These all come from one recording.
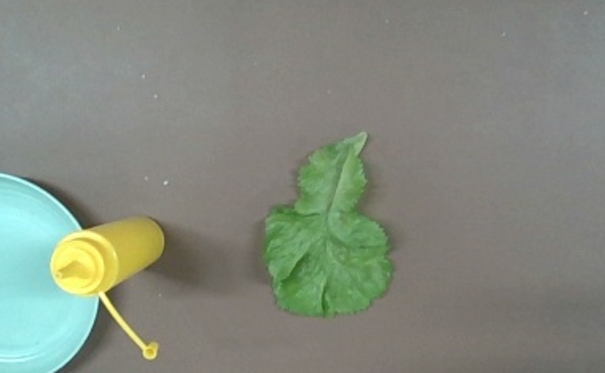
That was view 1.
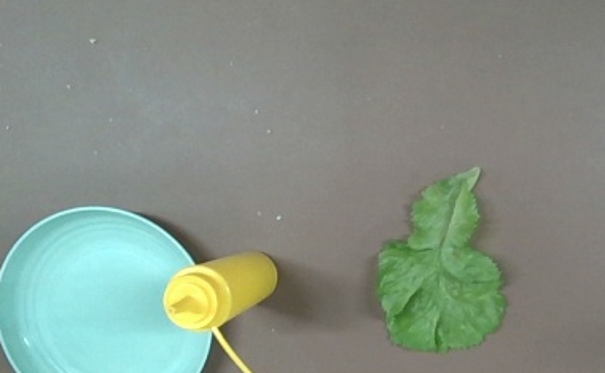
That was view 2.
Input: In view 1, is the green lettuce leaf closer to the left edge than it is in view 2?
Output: Yes.
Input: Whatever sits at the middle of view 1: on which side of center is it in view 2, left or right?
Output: Right.
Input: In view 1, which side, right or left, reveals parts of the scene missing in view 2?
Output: Right.
